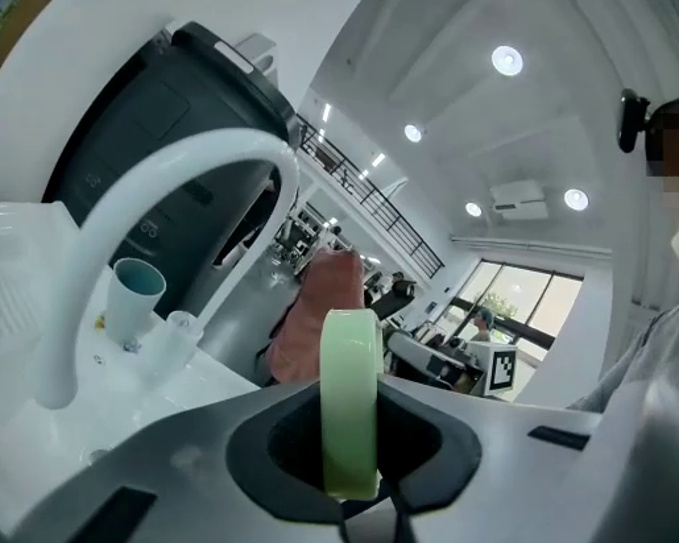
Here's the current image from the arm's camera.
The estimated depth of the point at (208, 359) from the camera is 325 millimeters.
Comparing how far the point at (334, 414) and the point at (197, 210) are from the camera, the farther is the point at (197, 210).
From where the picture was taken, the point at (173, 347) is about 214 millimeters away.
Of the point at (400, 156) and the point at (235, 177), the camera is closer to the point at (235, 177).
The segment joining the point at (235, 177) and the point at (269, 98) has a length of 221 millimeters.
The straight-line distance between the point at (400, 156) and the point at (197, 210) is 6611 millimeters.
The direct distance between the point at (173, 347) and the point at (334, 414) works out to 259 millimeters.
